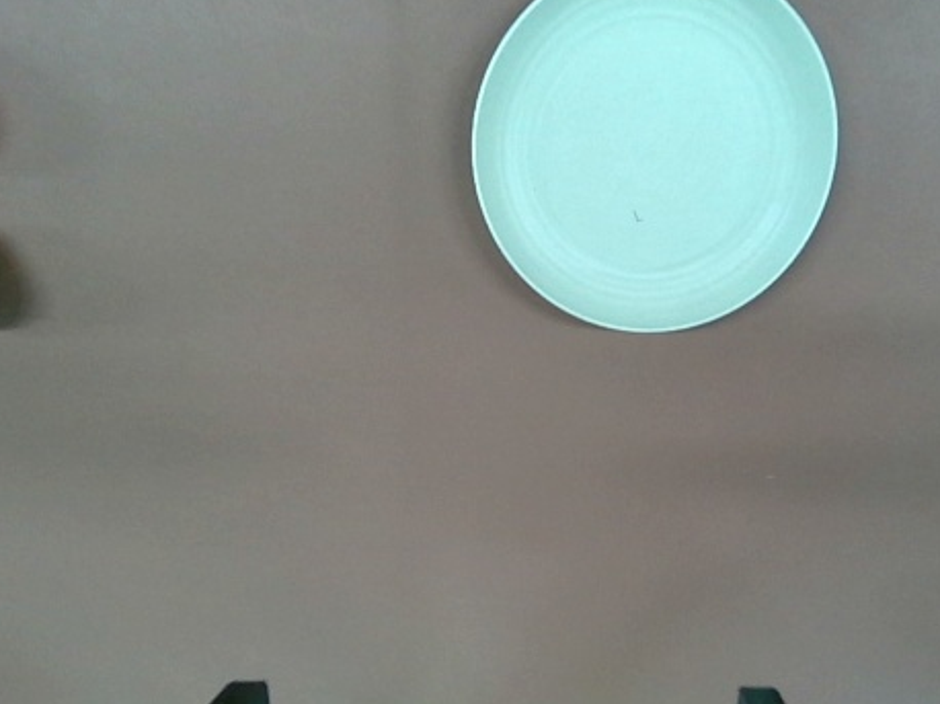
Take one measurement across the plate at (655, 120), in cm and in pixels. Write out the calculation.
Actual size ~ 22.5 cm
Edge pixels: (473, 140), (836, 140)
Size in pixels = 836 - 473 = 363 px
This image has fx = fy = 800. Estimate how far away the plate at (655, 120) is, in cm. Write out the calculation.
Depth = focal length * actual size / size in pixels = 800 * 22.5 / 363 = 49.6 cm
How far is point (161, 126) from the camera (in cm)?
50.6
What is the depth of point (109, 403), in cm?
57.1
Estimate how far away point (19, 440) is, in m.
0.58
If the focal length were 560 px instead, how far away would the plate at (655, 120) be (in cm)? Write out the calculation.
Depth = focal length * actual size / size in pixels = 560 * 22.5 / 363 = 34.7 cm
